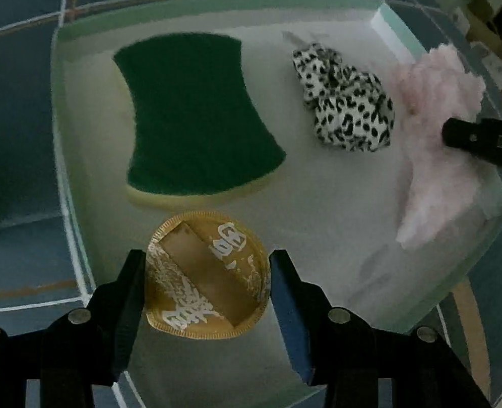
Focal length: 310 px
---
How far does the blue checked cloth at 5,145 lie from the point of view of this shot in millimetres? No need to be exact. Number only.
141
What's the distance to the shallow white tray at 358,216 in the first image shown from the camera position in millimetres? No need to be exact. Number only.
185
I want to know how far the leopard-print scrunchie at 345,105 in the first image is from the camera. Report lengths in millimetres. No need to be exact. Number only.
152
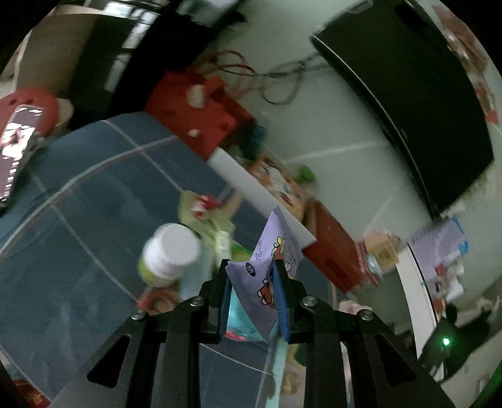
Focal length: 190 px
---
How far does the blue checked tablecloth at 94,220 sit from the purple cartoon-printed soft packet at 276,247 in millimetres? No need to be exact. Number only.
251
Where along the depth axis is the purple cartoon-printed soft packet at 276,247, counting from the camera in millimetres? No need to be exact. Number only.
143
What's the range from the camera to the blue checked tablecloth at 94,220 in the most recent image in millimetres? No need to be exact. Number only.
208
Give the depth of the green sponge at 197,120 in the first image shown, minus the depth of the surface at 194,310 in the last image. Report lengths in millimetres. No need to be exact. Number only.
73
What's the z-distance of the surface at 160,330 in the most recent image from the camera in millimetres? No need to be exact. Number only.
63
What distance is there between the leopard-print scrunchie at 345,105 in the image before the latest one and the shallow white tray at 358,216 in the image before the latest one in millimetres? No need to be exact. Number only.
69
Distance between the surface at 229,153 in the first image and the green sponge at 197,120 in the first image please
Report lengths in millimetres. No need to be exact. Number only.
23
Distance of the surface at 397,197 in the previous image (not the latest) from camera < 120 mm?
no
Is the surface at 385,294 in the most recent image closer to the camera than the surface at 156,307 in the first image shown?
no
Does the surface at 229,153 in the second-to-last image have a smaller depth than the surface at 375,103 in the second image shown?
yes
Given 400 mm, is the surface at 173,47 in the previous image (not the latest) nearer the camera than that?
yes
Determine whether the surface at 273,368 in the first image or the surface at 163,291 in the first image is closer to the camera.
surface at 163,291 in the first image
